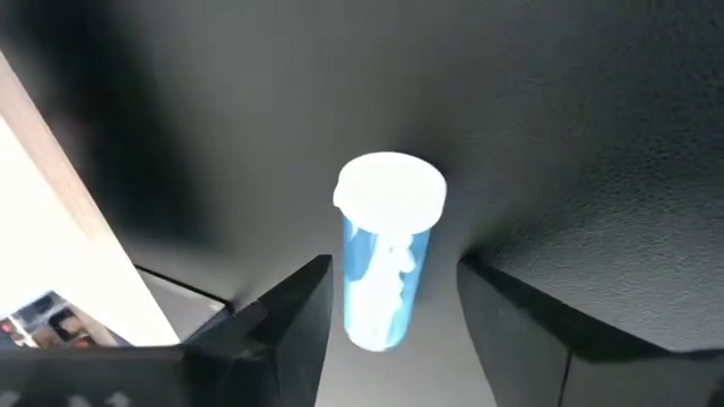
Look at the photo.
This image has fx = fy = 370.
**Question:** From this vantage point, how far off is point <321, 97>?
**Answer:** 10.5 cm

**Question:** How far is the white cap @ <391, 190> from point <311, 340>?
**Answer:** 4.0 cm

**Question:** For this image, determine the depth of the white cap @ <391, 190>.
**Answer:** 9.2 cm

